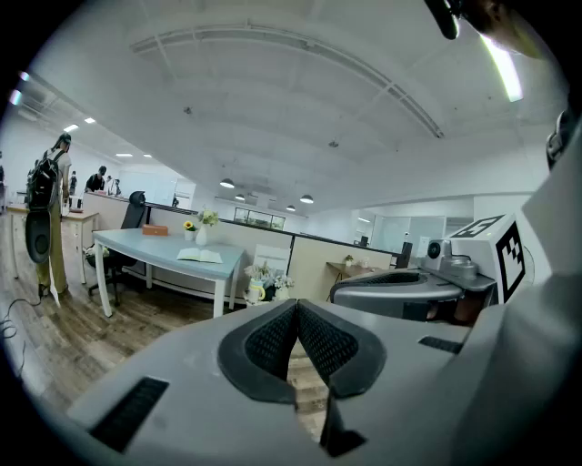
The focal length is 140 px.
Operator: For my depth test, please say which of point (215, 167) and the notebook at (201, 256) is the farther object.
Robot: Point (215, 167).
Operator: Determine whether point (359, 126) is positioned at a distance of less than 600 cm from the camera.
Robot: Yes.
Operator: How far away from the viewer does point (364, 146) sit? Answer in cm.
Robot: Around 312.0 cm.
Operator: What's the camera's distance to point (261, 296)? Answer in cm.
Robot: Around 103.0 cm.
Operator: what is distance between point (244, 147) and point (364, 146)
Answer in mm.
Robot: Around 3758 mm.
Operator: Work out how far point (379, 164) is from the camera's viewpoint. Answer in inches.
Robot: Around 128.9 in.
